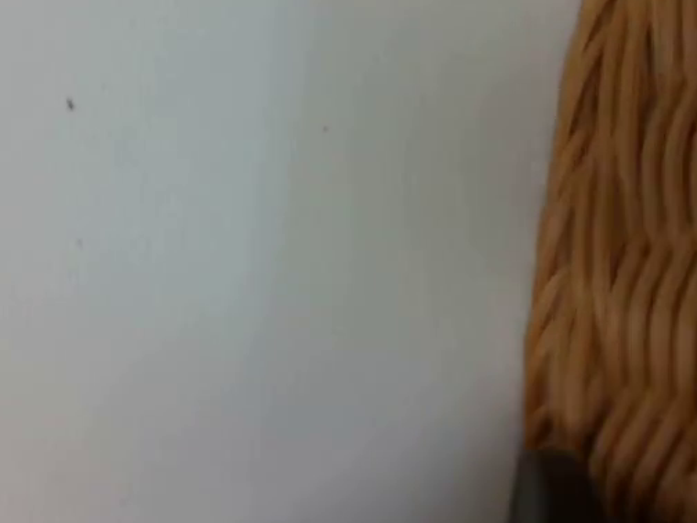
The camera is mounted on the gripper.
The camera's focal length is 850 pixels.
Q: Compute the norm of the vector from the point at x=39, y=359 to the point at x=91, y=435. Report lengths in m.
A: 0.012 meters.
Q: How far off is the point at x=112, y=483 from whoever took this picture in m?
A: 0.111 meters.
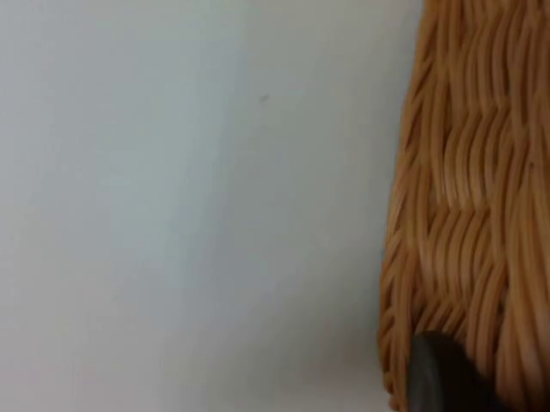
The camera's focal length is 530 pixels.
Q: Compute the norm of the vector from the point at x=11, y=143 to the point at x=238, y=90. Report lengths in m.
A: 0.057 meters.
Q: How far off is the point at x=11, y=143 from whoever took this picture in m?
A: 0.126 meters.
